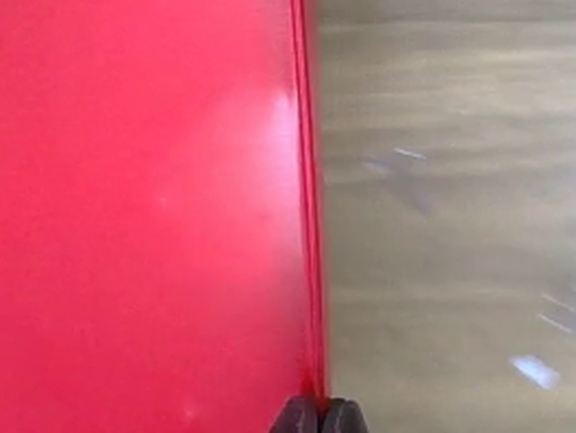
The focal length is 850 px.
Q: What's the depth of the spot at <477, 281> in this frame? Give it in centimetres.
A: 17.6 cm.
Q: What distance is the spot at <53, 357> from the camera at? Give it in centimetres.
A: 18.9 cm.
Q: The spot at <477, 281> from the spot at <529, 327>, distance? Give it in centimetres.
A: 1.5 cm.
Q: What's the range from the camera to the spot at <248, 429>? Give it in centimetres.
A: 18.5 cm.
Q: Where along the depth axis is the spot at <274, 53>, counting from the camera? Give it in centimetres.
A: 16.2 cm.
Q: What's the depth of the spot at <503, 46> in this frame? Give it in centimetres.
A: 16.1 cm.
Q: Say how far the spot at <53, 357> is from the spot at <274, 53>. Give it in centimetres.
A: 8.3 cm.
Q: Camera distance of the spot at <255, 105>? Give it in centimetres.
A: 16.5 cm.
